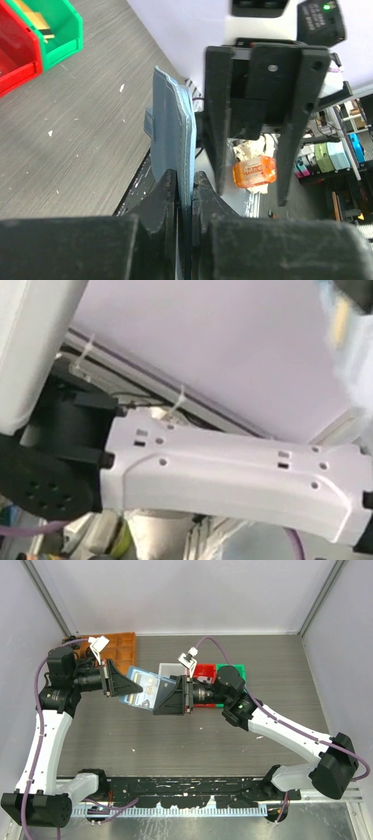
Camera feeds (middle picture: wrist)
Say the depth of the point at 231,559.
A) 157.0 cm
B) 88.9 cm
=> B
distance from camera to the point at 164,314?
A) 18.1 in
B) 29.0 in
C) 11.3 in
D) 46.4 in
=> B
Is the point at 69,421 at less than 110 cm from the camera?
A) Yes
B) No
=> A
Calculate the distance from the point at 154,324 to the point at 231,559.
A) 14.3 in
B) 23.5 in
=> A
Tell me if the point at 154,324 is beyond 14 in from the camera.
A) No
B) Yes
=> B
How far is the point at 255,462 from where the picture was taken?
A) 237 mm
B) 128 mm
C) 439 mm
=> C
